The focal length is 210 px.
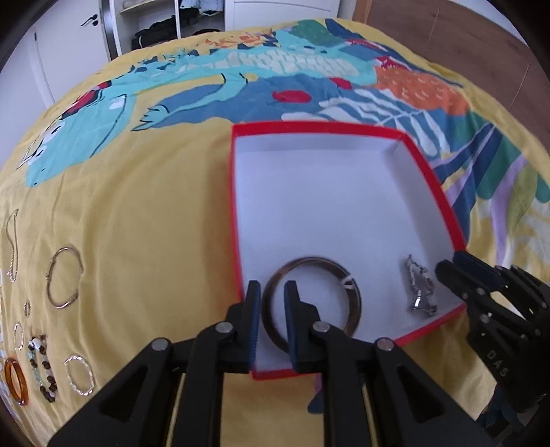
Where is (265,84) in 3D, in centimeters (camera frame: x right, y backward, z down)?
(-1.2, -30.2, -25.7)

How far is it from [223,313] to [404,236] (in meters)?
0.18

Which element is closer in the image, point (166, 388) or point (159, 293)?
point (166, 388)

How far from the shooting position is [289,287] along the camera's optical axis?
0.11m

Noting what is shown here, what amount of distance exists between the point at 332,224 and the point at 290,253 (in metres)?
0.05

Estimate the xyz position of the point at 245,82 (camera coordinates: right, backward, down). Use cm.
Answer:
(-4.6, -30.2, -26.3)

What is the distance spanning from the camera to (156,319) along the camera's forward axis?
0.13 m

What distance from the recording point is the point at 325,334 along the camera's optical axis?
0.07 metres

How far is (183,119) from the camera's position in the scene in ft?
0.79

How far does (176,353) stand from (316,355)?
5.1cm

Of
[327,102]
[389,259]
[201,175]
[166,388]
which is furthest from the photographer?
[327,102]

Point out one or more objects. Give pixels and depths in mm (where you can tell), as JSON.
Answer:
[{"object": "dark bangle", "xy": [311, 299]}, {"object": "yellow patterned bedspread", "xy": [138, 213], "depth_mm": 173}, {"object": "red box", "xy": [435, 184], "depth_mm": 172}]

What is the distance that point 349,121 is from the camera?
0.24 metres

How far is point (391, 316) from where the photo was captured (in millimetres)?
146

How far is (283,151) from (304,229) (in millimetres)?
91

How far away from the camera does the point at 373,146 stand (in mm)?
218

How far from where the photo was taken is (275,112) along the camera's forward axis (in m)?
0.26

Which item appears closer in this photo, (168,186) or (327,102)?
(168,186)
